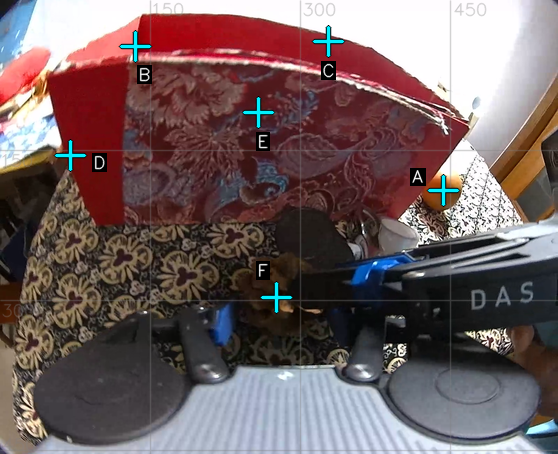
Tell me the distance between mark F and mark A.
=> 23.7 cm.
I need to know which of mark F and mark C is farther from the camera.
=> Mark C.
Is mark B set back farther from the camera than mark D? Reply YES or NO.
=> YES.
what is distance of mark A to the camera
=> 26.2 cm.
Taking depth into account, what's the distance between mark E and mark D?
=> 12.1 cm.
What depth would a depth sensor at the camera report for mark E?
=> 13.0 cm.
